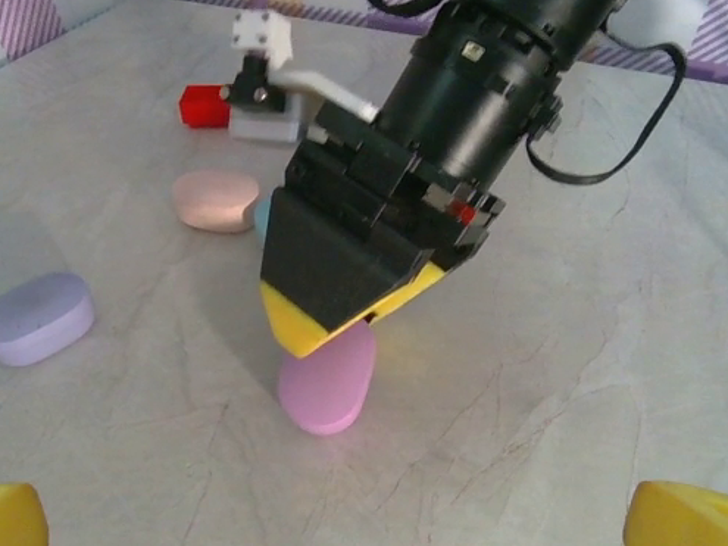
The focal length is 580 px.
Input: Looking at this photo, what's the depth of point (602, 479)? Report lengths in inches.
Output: In camera coordinates, point (602, 479) has a depth of 10.2 in.
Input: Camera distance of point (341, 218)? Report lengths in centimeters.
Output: Point (341, 218) sits 21.5 cm from the camera.
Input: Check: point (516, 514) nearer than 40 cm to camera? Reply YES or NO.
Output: YES.
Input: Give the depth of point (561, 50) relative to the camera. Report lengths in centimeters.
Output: The depth of point (561, 50) is 21.5 cm.
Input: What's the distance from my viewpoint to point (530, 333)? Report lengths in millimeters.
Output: Relative to the camera, point (530, 333) sits at a depth of 322 mm.
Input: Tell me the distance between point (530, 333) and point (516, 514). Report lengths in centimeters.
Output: As the crow flies, point (530, 333) to point (516, 514) is 10.6 cm.
